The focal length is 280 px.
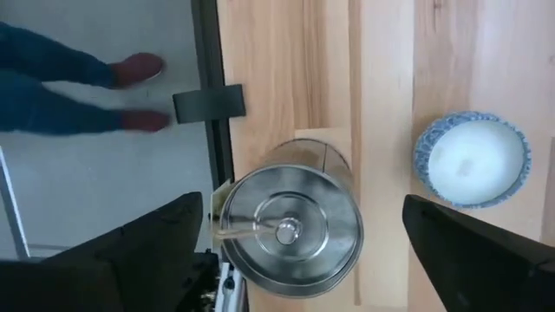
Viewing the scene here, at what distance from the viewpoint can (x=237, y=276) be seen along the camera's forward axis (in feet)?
0.83

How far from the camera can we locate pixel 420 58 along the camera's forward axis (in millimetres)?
195

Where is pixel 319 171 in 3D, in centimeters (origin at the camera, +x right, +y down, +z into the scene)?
(2.1, 0.7, 13.7)

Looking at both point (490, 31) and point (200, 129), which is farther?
point (200, 129)

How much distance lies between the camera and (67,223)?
125.0 centimetres

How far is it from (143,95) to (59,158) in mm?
500

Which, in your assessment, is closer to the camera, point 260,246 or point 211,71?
point 260,246

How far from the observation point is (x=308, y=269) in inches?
5.96

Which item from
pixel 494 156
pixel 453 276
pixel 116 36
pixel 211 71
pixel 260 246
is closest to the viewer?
pixel 453 276

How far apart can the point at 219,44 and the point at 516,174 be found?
0.22 meters

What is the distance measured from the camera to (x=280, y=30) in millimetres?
209

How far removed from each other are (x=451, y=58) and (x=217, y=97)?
0.17m

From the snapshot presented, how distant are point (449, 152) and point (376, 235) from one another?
8.8cm

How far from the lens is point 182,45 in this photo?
3.150ft

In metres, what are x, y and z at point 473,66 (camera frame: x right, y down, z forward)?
(0.134, -0.062, 0.189)

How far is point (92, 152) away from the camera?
114.1 centimetres

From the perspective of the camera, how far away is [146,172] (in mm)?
1111

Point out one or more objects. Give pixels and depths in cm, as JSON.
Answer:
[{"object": "silver-lidded tin", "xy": [290, 230], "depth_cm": 15.0}, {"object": "blue-patterned white candle", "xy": [473, 160], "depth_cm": 18.1}]
